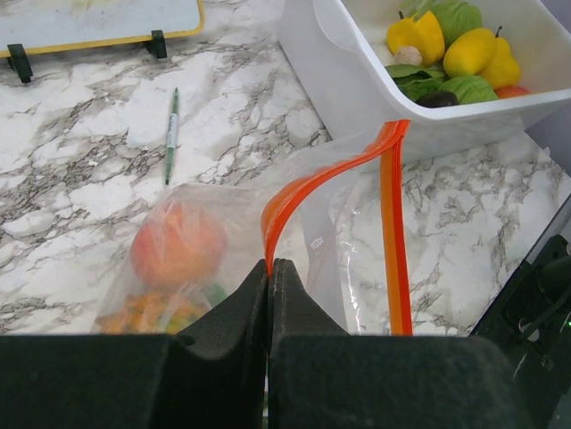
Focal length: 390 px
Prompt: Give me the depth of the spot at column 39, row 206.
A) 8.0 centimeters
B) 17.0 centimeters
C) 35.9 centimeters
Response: C) 35.9 centimeters

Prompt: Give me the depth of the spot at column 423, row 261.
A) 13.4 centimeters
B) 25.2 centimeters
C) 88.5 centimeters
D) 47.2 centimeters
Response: D) 47.2 centimeters

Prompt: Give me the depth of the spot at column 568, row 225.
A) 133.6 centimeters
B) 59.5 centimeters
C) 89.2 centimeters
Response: B) 59.5 centimeters

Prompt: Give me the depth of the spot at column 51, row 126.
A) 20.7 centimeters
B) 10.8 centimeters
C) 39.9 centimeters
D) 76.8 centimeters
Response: C) 39.9 centimeters

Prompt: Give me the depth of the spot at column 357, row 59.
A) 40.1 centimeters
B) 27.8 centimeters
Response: A) 40.1 centimeters

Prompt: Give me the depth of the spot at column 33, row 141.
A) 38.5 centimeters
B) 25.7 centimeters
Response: A) 38.5 centimeters

